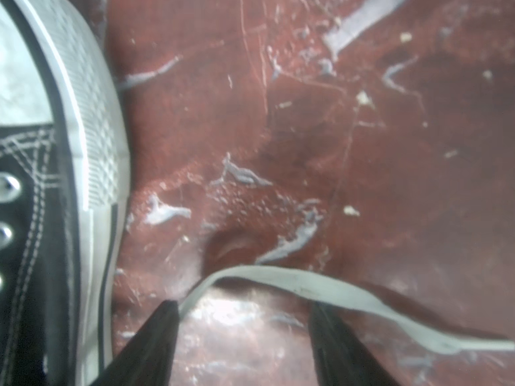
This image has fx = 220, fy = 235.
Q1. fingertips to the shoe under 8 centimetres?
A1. no

